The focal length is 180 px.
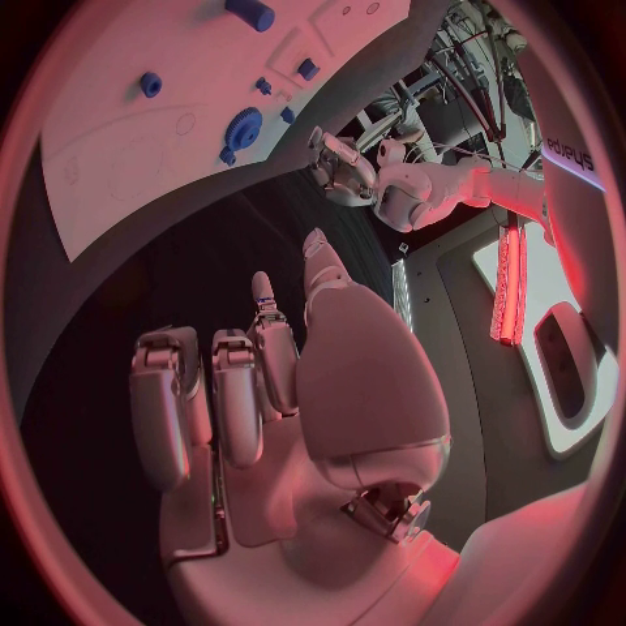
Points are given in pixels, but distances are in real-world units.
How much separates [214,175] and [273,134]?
5.29 inches

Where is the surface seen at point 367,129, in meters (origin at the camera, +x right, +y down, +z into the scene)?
(0.509, -1.278, 1.166)

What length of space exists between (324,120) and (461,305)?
77.86 inches

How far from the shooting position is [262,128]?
234mm

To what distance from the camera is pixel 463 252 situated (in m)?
1.808

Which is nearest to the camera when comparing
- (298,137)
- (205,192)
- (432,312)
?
(205,192)

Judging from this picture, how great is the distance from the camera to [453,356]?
4.196ft

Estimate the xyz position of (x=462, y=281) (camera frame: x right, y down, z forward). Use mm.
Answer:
(1833, -302, 1611)

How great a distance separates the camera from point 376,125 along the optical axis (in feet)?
3.603

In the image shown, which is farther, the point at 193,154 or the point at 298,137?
the point at 298,137

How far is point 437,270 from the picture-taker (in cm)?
202.0

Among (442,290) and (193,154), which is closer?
(193,154)

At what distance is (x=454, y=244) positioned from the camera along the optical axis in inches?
79.36

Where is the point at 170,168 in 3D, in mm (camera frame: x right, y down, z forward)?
(-166, -138, 144)

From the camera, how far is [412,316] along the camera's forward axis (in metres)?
1.916

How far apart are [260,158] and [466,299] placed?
2.158 metres

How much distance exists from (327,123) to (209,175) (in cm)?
40.9

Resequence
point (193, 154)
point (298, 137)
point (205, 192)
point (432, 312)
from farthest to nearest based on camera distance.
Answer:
point (432, 312) → point (298, 137) → point (205, 192) → point (193, 154)

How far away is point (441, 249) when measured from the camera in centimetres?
217.5

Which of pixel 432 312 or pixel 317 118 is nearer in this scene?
pixel 317 118

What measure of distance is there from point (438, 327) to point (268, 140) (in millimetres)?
1978

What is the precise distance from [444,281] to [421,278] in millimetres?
351

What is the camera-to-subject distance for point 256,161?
12.59 inches
